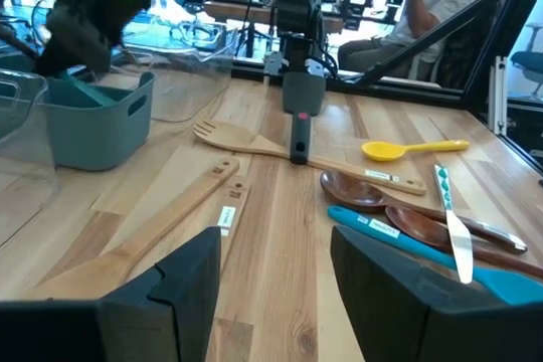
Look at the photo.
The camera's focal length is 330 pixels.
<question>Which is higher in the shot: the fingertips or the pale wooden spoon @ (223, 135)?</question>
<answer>The pale wooden spoon @ (223, 135).</answer>
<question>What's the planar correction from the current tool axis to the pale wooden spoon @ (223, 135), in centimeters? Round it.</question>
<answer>Left by 5 cm; down by 4 cm.</answer>
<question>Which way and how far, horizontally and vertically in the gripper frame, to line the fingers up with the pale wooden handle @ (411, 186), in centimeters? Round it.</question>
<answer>Right by 18 cm; down by 8 cm.</answer>
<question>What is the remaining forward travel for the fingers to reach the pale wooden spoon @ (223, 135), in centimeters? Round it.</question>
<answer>35 cm.</answer>
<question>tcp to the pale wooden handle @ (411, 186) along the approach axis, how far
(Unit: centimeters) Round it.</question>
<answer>27 cm.</answer>
